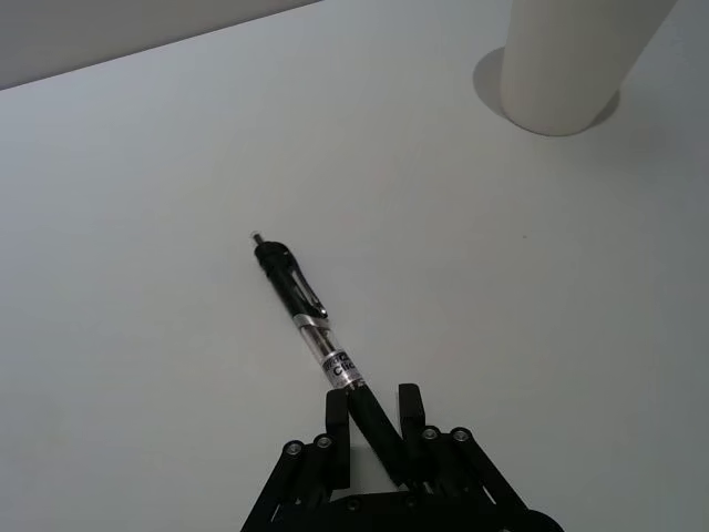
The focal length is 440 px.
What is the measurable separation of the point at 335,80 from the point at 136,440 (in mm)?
232

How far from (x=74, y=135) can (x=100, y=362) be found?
0.149 meters

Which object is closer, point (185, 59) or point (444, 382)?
point (444, 382)

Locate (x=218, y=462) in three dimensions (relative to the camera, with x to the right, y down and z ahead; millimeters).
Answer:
(-53, 79, 168)

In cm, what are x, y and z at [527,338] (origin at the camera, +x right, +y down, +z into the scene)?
(7.6, 3.5, 19.4)

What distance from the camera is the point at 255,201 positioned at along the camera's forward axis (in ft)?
0.764

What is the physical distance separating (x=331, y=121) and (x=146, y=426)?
189 millimetres

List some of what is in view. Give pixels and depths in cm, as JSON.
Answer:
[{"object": "pen", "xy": [308, 319], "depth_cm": 19.1}, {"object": "table", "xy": [156, 166], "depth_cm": 24.5}]

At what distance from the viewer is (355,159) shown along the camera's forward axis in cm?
24.9

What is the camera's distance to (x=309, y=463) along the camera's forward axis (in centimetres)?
14.5

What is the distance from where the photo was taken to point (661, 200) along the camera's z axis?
0.765 ft

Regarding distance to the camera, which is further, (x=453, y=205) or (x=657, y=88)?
(x=657, y=88)

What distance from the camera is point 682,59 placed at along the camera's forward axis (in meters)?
0.295

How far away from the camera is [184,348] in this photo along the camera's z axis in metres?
0.191

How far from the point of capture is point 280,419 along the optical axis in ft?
0.579

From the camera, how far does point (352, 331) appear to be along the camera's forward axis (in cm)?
19.5

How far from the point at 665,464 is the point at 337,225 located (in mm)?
172
